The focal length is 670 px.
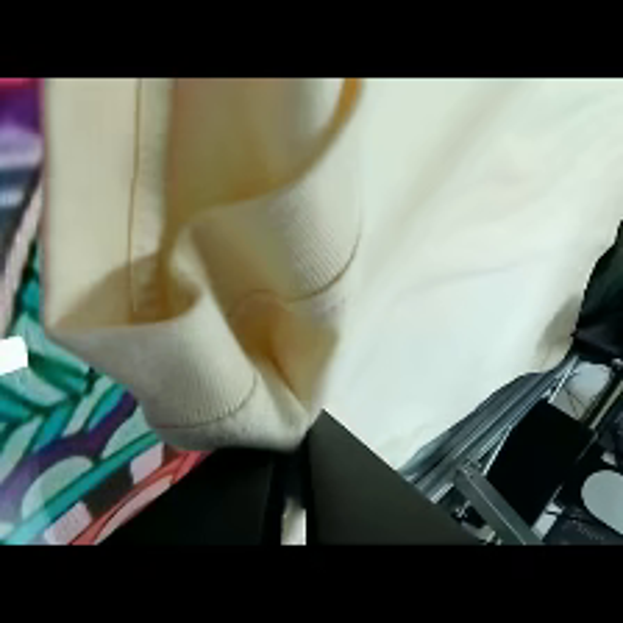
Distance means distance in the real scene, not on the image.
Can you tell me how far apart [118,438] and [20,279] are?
9.3 centimetres

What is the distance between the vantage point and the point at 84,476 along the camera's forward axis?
265 mm

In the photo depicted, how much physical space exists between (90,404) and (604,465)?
62.3cm

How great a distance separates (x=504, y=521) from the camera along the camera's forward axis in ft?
1.907

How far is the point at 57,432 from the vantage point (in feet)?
0.788

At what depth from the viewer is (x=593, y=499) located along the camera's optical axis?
70.7 cm

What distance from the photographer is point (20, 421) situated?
225 millimetres

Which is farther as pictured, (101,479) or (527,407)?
(527,407)

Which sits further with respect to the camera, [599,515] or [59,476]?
[599,515]

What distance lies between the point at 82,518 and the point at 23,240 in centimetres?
13.5

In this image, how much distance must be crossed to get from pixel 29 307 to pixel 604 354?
0.825 metres

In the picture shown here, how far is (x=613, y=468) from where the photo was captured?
70.4 centimetres

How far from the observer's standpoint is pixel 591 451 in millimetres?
714

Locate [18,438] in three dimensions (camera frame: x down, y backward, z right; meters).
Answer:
(0.040, -0.228, -0.093)

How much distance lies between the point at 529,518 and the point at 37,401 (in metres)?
0.654

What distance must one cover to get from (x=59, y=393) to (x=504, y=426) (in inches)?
22.40

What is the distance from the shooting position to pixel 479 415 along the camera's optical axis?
2.189ft

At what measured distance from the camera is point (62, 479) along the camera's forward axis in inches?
10.05

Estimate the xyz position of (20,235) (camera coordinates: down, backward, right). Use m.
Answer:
(-0.025, -0.190, -0.077)

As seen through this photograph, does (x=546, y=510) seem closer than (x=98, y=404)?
No

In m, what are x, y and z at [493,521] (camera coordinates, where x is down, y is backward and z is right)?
(0.176, -0.589, 0.179)
